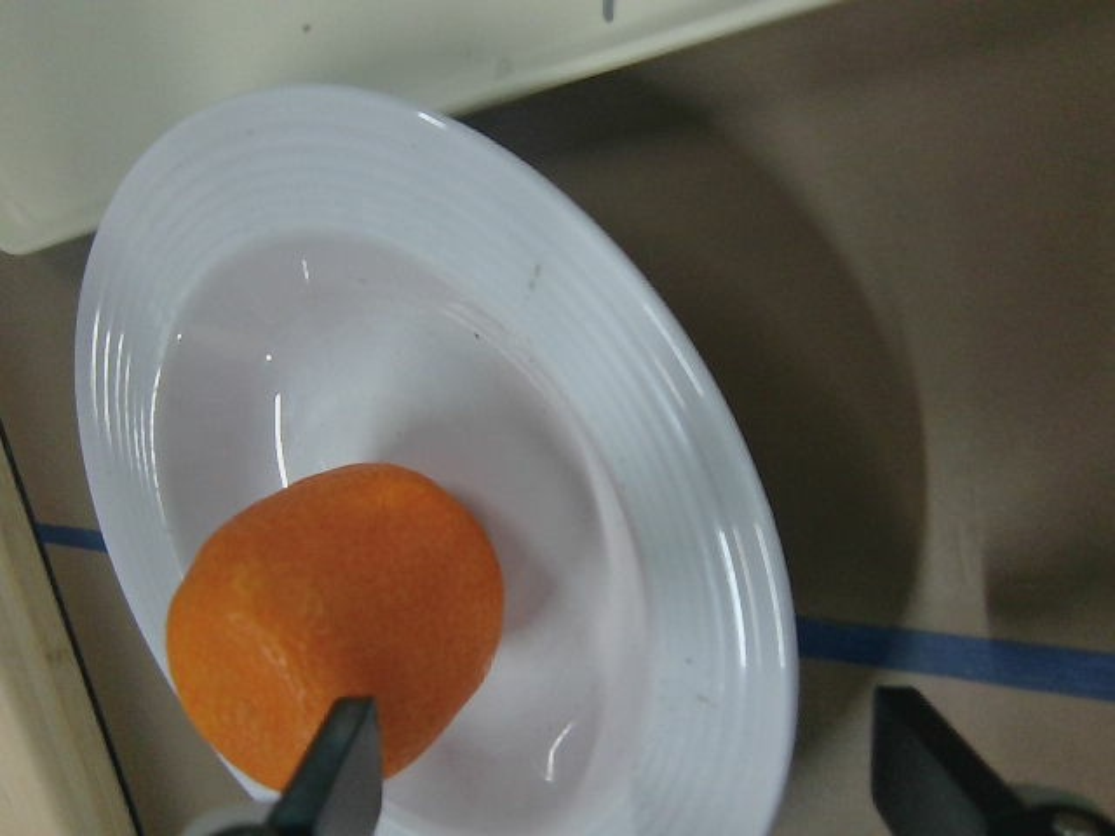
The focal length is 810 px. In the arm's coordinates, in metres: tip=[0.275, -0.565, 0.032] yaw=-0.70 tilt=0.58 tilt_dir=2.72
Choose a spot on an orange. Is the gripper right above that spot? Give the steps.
Orange: at (354, 584)
Spot straight below the gripper: (645, 682)
Error right in the picture ≈ -0.055 m
Error up in the picture ≈ 0.020 m
Picture right, in the arm's axes = (cos(yaw), sin(yaw)) = (cos(-0.70), sin(-0.70)) = (0.765, -0.644)
Picture up, in the arm's axes = (-sin(yaw), cos(yaw)) = (0.644, 0.765)
Move = error right × picture right + error up × picture up = -0.055 × (0.765, -0.644) + 0.020 × (0.644, 0.765) = (-0.029, 0.051) m
New position = tip + move = (0.275, -0.565) + (-0.029, 0.051) = (0.246, -0.514) m
Distance to move = √((-0.029)² + 0.051²) = 0.059 m
Lined up (within 0.02 m)? 0.059 ≥ 0.02, so no
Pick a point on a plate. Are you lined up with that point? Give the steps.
Plate: at (335, 279)
Spot straight below the gripper: (645, 682)
Error right in the picture ≈ -0.083 m
Error up in the picture ≈ 0.080 m
Picture right, in the arm's axes = (cos(yaw), sin(yaw)) = (cos(-0.70), sin(-0.70)) = (0.765, -0.644)
Picture up, in the arm's axes = (-sin(yaw), cos(yaw)) = (0.644, 0.765)
Move = error right × picture right + error up × picture up = -0.083 × (0.765, -0.644) + 0.080 × (0.644, 0.765) = (-0.012, 0.115) m
New position = tip + move = (0.275, -0.565) + (-0.012, 0.115) = (0.263, -0.450) m
Distance to move = √((-0.012)² + 0.115²) = 0.116 m
Lined up (within 0.02 m)? 0.116 ≥ 0.02, so no
